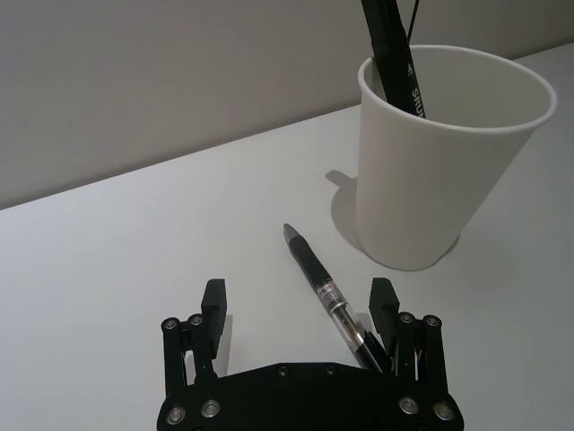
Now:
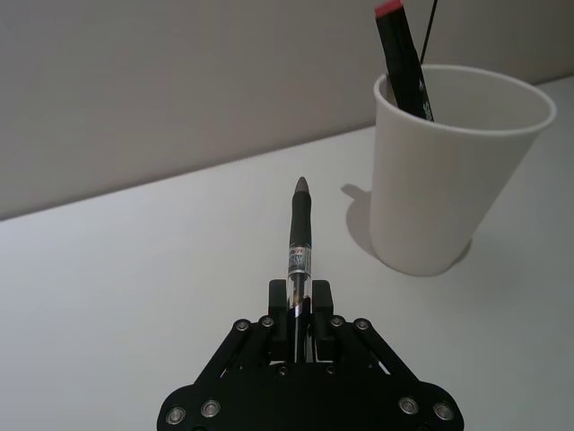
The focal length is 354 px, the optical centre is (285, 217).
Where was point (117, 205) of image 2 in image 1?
[87, 199]
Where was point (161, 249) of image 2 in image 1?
[136, 247]
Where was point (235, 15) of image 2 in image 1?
out of view
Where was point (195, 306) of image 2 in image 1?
[172, 311]
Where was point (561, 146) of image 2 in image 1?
[552, 124]
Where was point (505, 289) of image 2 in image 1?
[493, 282]
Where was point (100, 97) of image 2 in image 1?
[56, 82]
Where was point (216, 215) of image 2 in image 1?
[194, 208]
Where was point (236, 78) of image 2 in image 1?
[209, 57]
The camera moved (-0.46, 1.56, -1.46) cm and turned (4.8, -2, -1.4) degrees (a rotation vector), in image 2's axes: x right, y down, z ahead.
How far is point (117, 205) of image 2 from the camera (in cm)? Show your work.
Same point in image 1: (87, 199)
Lens distortion: small
Corrected for the turn = (87, 199) rotated by (-4.8, 2, 1.4) degrees = (103, 224)
Shift in y = 224 - 205 = 19 px
Pixels from centre = 224 - 217 = 7 px
Depth = (focal length · move down - pixels from centre · move ahead) / shift = (354 · 1.56 - 7 · (-1.46)) / 19 = (552.24 - (-10.22)) / 19 = 562.46 / 19 = 29.6 cm
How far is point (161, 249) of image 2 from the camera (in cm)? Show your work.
Same point in image 1: (136, 247)
Lens distortion: small
Corrected for the turn = (136, 247) rotated by (-4.8, 2, 1.4) degrees = (148, 273)
Shift in y = 273 - 249 = 24 px
Pixels from centre = 273 - 217 = 56 px
Depth = (focal length · move down - pixels from centre · move ahead) / shift = (354 · 1.56 - 56 · (-1.46)) / 24 = (552.24 - (-81.76)) / 24 = 634 / 24 = 26.4 cm
